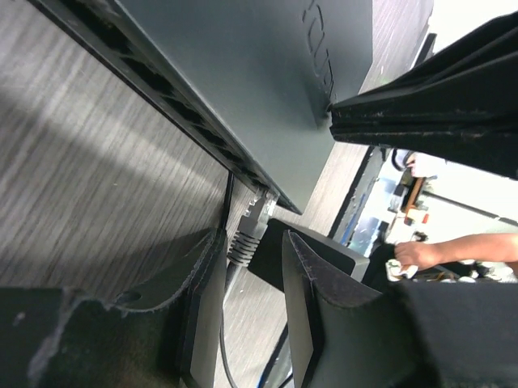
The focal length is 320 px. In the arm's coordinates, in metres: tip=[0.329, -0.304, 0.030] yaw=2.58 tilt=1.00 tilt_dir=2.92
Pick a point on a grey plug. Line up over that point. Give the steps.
Grey plug: at (248, 228)
Spot straight below the gripper: (252, 234)
Offset right in the image: about -0.003 m
Offset up in the image: about 0.007 m
Image right, in the arm's axes = (cos(yaw), sin(yaw)) = (cos(2.58), sin(2.58)) = (-0.846, 0.533)
Image up, in the arm's axes = (-sin(yaw), cos(yaw)) = (-0.533, -0.846)
Move = offset right * image right + offset up * image up = -0.003 * (-0.846, 0.533) + 0.007 * (-0.533, -0.846) = (-0.001, -0.008) m
Goal = tip + move = (0.329, -0.304) + (-0.001, -0.008) = (0.328, -0.312) m
Length of the move = sqrt((-0.001)^2 + (-0.008)^2) = 0.008 m
Lined up before the move (within 0.02 m)? 0.008 < 0.02, so yes
